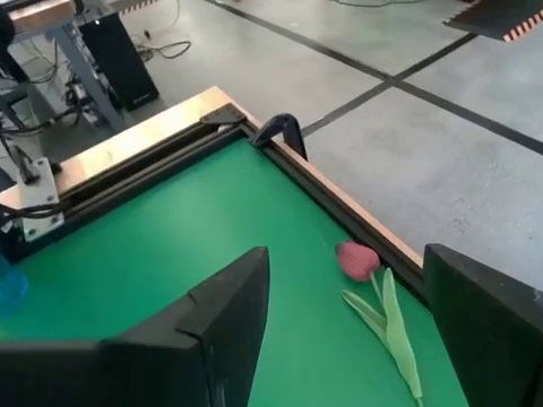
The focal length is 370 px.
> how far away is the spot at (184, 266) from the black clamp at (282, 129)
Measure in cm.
23.9 cm
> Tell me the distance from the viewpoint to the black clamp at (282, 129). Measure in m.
0.544 m
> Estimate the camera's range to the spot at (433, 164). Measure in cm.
155.2 cm
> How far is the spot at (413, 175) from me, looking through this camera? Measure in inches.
60.4 in
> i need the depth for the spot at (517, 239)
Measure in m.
1.225 m
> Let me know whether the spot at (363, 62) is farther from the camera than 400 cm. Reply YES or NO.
NO
